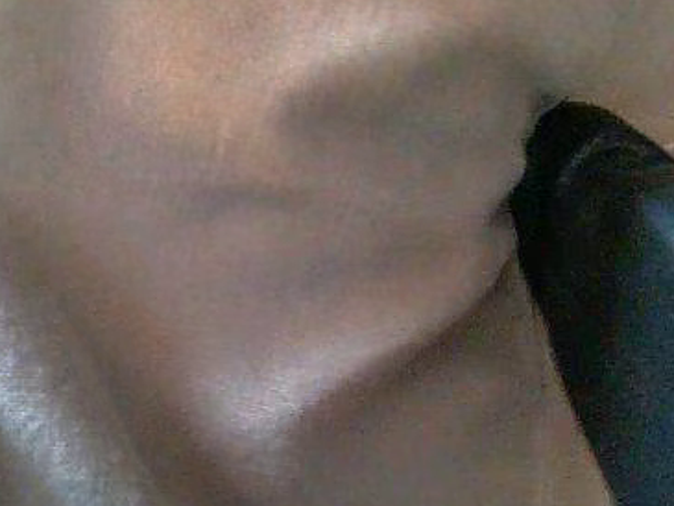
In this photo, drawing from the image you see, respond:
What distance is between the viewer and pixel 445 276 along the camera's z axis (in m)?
0.078

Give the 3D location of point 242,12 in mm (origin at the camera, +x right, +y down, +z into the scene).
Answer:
(-8, -21, 64)

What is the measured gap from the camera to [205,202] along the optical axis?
0.217 ft

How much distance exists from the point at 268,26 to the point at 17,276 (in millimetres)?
30

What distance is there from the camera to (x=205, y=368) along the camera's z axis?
0.222 ft

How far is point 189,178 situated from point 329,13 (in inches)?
0.74

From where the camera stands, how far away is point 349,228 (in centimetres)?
7.2

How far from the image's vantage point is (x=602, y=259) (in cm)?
7.2

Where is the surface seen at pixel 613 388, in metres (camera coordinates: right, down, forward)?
(0.026, 0.013, 0.072)

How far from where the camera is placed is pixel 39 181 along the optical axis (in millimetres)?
61

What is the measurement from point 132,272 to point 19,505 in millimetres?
22

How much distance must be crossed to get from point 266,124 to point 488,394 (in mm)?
44

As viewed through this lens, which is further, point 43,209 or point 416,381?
point 416,381

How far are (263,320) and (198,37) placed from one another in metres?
0.026

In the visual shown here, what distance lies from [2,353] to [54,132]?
0.062 feet

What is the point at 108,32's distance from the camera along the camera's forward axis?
0.062m

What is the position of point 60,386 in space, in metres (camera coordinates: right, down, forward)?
(-0.022, 0.011, 0.058)

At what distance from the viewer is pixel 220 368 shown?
0.224 ft

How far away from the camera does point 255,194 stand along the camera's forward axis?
6.7 centimetres
